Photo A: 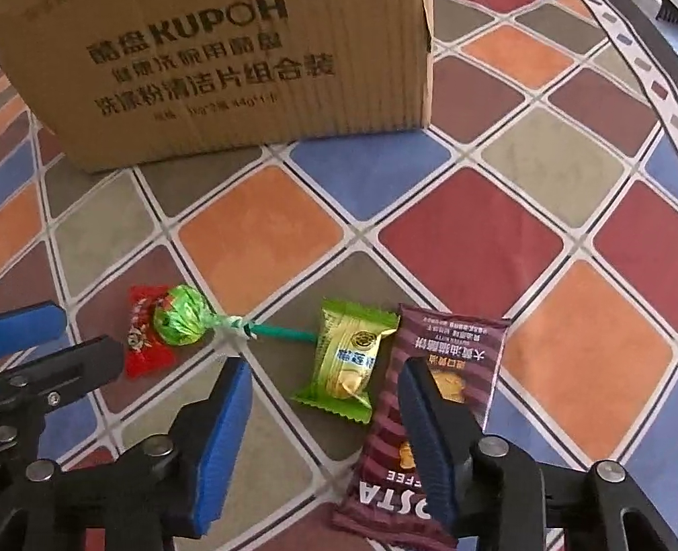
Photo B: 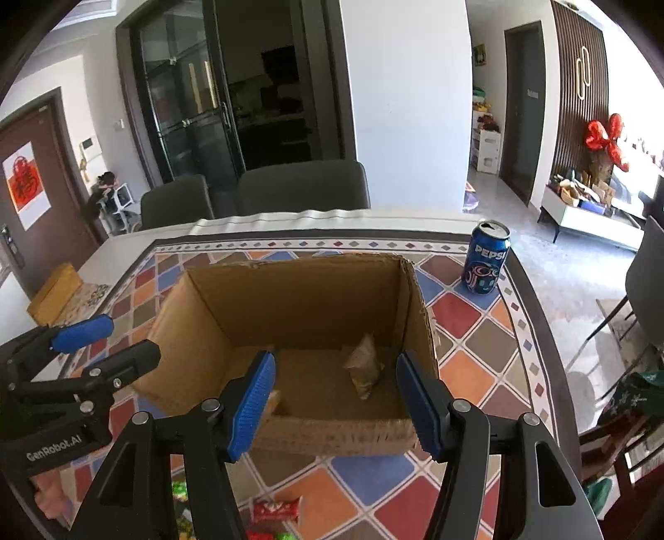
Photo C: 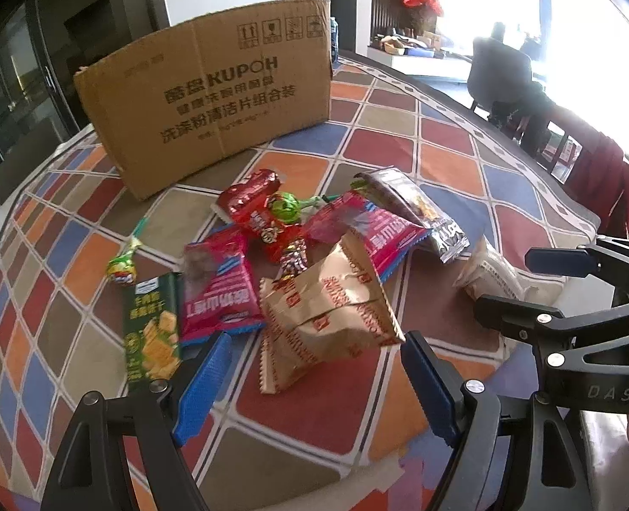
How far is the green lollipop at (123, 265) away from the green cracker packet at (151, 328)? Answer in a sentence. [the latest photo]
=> The green lollipop at (123, 265) and the green cracker packet at (151, 328) sit about 0.056 meters from each other.
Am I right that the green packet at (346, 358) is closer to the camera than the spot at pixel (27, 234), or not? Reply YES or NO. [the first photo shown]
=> YES
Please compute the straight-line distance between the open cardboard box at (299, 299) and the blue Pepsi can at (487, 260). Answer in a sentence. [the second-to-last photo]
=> The distance separating the open cardboard box at (299, 299) and the blue Pepsi can at (487, 260) is roughly 0.267 meters.
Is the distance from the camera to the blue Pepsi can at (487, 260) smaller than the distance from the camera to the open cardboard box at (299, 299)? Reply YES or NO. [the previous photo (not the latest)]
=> NO
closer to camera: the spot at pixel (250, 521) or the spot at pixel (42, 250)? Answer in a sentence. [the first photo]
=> From the camera's viewpoint, the closer of the spot at pixel (250, 521) and the spot at pixel (42, 250) is the spot at pixel (250, 521).
